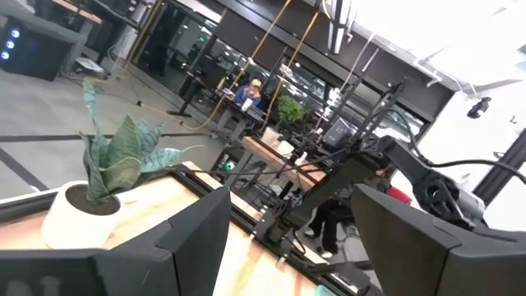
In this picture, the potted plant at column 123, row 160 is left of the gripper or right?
The potted plant at column 123, row 160? left.
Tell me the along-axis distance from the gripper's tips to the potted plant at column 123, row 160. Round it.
Roughly 22cm.
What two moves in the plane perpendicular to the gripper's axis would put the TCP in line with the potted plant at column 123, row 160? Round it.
You'd move 20cm left and 8cm down.
